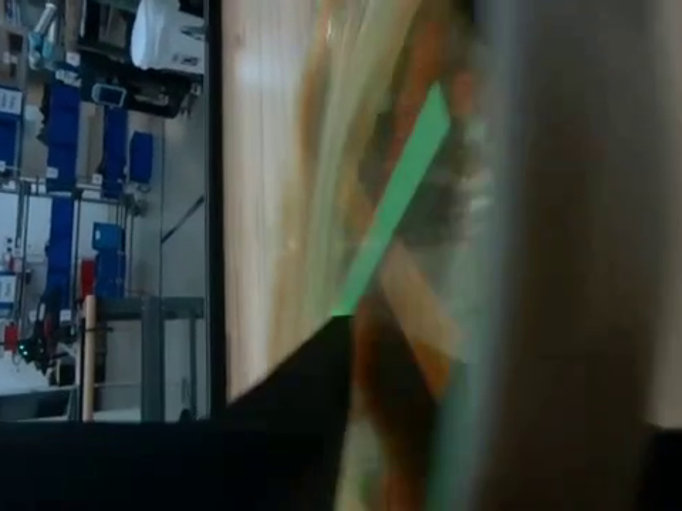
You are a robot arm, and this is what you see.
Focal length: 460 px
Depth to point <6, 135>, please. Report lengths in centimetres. 425.0 cm
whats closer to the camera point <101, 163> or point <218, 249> point <218, 249>
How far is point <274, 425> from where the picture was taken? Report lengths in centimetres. 5.7 cm
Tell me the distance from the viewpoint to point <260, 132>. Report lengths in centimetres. 50.7 cm
